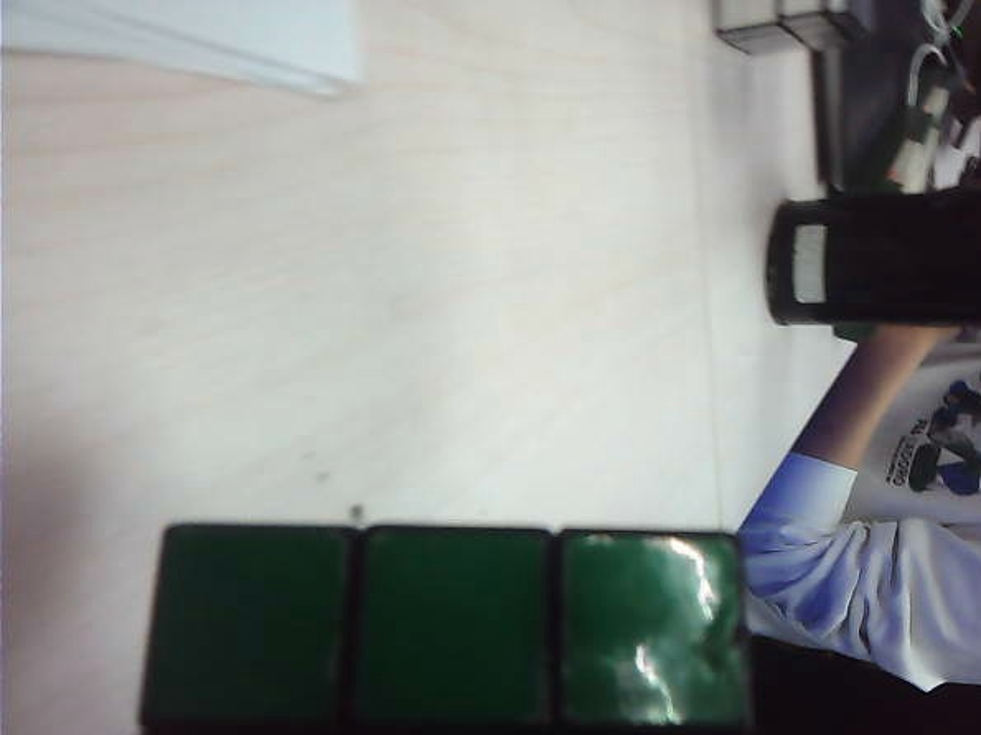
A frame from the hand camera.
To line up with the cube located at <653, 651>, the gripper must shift right.
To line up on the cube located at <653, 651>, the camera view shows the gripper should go up.
